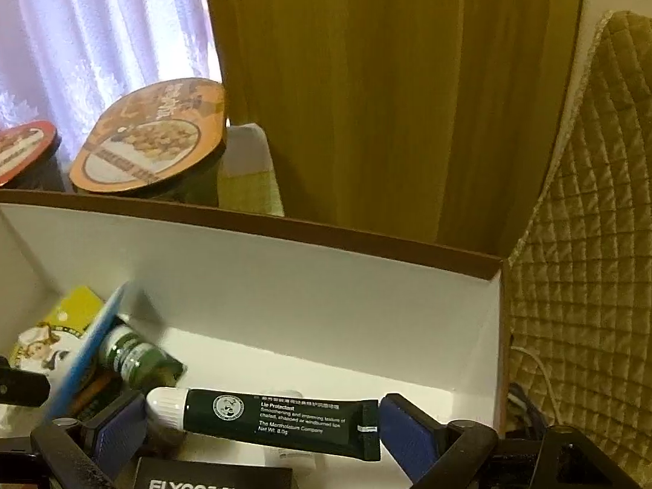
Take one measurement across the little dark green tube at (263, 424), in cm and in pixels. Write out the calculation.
Real size ≈ 1.6 cm
Edges: (262, 445), (265, 395)
Size in the image = sqrt((265 - 262)^2 + (445 - 395)^2) = 50 px
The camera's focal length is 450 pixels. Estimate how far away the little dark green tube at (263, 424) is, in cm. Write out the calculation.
Distance = focal length * real size / size in the image = 450 * 1.6 / 50 = 14.4 cm
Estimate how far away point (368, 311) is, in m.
0.230
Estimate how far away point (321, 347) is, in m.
0.273
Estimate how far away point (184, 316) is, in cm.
30.2
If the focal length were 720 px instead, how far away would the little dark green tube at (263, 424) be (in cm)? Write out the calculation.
Distance = focal length * real size / size in the image = 720 * 1.6 / 50 = 23.0 cm
